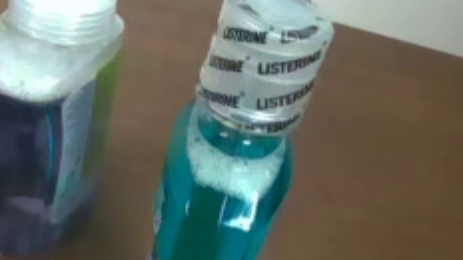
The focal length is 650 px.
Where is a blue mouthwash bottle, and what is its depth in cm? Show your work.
Location: (226, 169)
Edge pixels: (155, 202), (267, 234)
Apparent size = sqrt((267 - 155)^2 + (234 - 202)^2) = 116 px
Real size ≈ 3.6 cm
Depth = focal length * real size / apparent size = 650 * 3.6 / 116 = 20.2 cm
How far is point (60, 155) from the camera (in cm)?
27.7
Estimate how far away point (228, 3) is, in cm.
17.8
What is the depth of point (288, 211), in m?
0.39
